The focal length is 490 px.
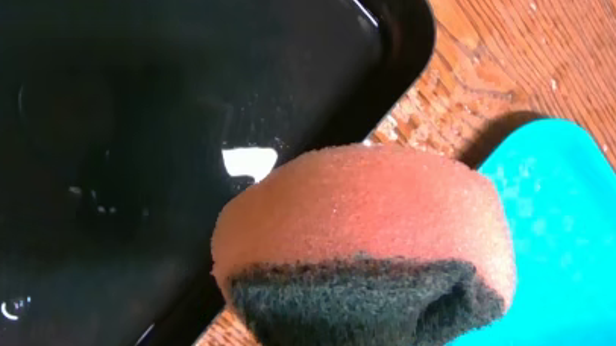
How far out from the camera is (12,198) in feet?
0.706

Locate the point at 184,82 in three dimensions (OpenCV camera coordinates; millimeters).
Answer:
(-55, -41, 227)

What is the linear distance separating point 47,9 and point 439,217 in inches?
7.81

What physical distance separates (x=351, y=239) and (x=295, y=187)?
0.043 ft

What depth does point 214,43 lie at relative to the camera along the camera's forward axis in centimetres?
22.8

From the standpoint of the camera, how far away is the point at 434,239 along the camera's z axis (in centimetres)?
7.0

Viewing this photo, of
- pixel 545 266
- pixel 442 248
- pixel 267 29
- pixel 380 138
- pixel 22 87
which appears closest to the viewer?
pixel 442 248

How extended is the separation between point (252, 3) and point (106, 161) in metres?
0.096

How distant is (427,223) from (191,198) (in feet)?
0.590

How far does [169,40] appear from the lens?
0.222 meters

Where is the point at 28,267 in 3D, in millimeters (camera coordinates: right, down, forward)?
(-121, 41, 221)

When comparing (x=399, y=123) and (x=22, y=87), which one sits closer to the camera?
(x=22, y=87)

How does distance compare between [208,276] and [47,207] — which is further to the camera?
[208,276]

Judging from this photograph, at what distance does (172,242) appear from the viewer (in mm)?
236

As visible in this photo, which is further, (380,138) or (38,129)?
(380,138)

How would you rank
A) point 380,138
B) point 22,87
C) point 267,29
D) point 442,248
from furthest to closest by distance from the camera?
point 380,138 > point 267,29 > point 22,87 > point 442,248

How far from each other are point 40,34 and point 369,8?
0.476ft

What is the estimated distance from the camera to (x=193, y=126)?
23.1 centimetres

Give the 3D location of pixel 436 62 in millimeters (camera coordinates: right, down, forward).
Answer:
(70, -60, 264)

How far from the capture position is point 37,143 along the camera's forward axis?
0.704 ft

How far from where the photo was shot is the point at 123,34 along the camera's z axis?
0.217m

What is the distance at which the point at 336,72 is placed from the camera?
0.804ft

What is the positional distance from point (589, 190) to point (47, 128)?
30.4 cm
